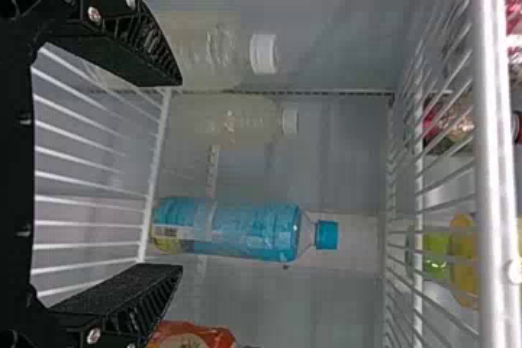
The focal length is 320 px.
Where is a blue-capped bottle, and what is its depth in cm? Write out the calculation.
Position in the image: (268, 231)
Edge pixels: (153, 224), (337, 236)
Size in pixels = √((337 − 153)² + (236 − 224)²) = 184 px
Actual size ≈ 19.5 cm
Distance from the camera = focal length × actual size ÷ size in pixels = 320 × 19.5 ÷ 184 = 33.9 cm
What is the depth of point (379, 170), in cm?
49.9
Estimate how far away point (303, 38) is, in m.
0.364
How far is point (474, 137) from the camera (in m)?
0.148
